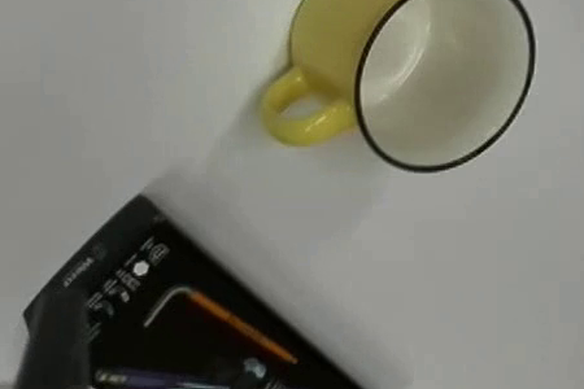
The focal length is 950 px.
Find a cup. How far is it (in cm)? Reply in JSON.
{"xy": [409, 44], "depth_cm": 52.6}
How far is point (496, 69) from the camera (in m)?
0.466
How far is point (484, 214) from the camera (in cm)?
60.4
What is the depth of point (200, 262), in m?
0.510
